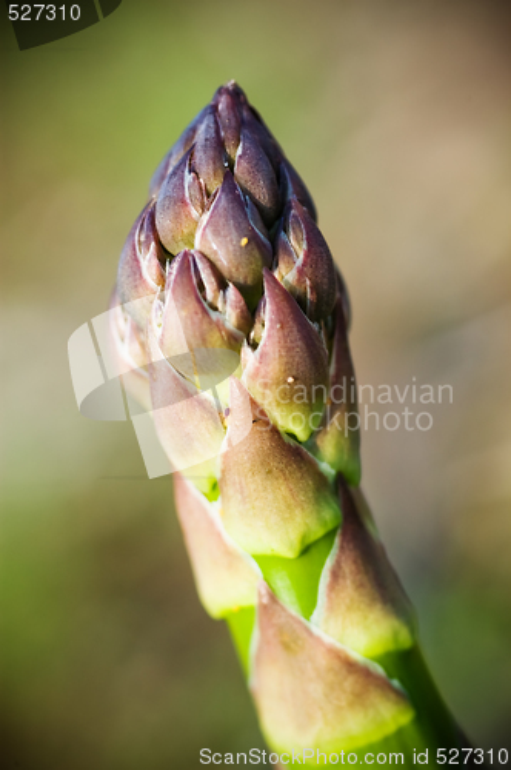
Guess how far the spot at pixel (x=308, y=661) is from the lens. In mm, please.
The camera is 42 mm from the spot at pixel (x=308, y=661).
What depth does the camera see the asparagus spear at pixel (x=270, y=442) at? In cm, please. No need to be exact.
About 4 cm from the camera.
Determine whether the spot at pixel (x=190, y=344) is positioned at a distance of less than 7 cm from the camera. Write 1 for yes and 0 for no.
1
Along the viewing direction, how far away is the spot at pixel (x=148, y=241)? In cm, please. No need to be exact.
That's 4 cm.
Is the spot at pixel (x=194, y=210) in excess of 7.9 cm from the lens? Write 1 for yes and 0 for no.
0
